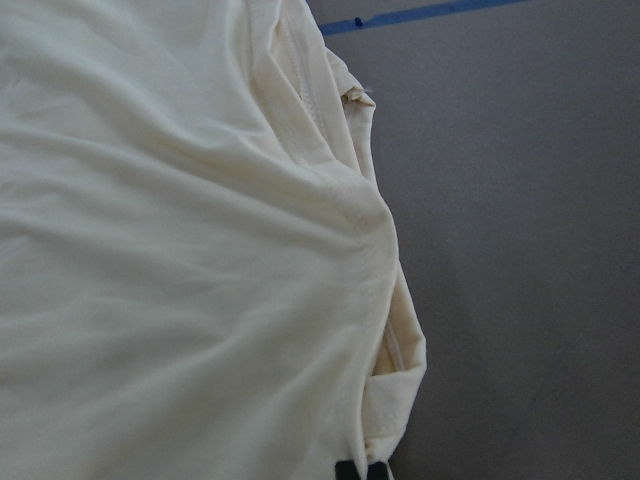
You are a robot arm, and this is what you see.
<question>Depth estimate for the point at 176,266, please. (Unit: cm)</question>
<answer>21.2 centimetres</answer>
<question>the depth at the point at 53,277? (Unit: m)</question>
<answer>0.212 metres</answer>
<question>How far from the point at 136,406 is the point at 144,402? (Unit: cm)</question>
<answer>0.3 centimetres</answer>
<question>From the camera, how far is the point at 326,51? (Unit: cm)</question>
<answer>26.0 centimetres</answer>
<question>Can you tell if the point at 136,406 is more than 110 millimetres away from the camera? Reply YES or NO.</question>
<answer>YES</answer>
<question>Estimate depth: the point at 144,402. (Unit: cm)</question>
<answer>18.6 centimetres</answer>
